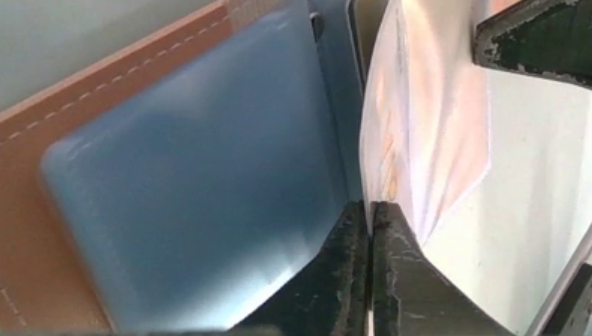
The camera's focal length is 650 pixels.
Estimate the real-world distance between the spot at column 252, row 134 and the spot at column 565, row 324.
Roughly 14 inches.
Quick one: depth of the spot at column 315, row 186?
It's 6 inches away.
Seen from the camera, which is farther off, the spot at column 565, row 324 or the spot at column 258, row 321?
The spot at column 565, row 324 is deeper.
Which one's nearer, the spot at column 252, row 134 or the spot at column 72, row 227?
The spot at column 72, row 227, it seems.
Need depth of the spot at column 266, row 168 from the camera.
About 5 inches from the camera.
